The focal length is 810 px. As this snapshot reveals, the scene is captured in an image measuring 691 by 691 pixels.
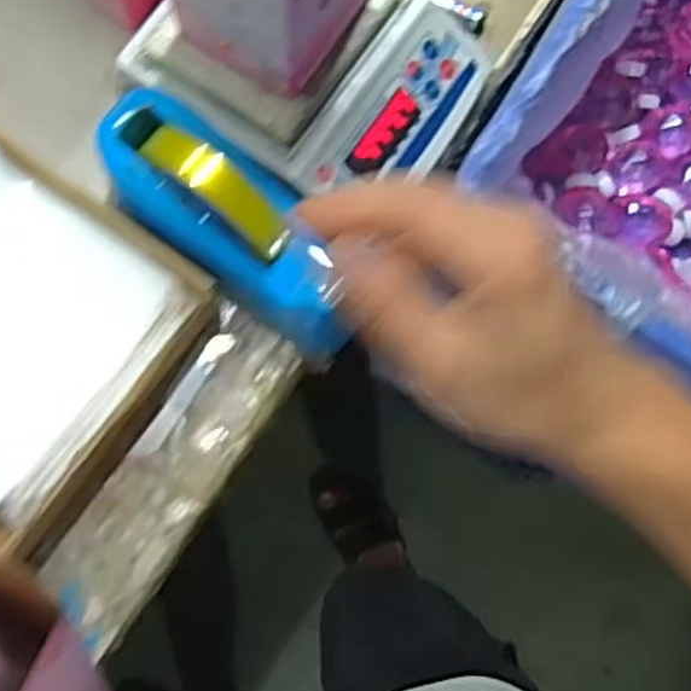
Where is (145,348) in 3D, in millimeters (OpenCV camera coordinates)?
(-134, 1, 531)

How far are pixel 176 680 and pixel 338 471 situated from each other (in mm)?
362

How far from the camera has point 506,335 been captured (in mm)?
272

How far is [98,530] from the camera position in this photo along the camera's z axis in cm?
54.4

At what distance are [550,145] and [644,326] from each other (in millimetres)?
343

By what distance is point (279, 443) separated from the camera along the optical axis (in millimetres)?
1242

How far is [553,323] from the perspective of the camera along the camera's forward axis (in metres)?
0.268

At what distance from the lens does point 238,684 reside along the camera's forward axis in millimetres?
1200

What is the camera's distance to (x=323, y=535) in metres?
1.245

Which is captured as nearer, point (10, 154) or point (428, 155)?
point (10, 154)

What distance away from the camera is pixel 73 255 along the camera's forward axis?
0.542 meters

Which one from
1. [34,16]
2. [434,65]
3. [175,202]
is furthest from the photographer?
[34,16]

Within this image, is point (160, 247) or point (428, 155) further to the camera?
point (428, 155)

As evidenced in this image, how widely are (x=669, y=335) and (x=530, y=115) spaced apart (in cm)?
15.8

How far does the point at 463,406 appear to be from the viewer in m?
0.284

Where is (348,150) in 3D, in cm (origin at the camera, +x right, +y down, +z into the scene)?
(0.1, -13.6, 55.1)

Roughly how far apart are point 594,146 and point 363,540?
2.266 feet

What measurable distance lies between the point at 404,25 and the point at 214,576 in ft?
2.918

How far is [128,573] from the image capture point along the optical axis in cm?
54.1

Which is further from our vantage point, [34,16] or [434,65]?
[34,16]

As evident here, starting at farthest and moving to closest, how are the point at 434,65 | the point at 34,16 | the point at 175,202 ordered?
the point at 34,16 → the point at 434,65 → the point at 175,202

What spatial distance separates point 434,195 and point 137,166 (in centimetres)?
27.7

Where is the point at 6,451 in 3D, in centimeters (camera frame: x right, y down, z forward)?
(-22.7, 6.9, 52.9)
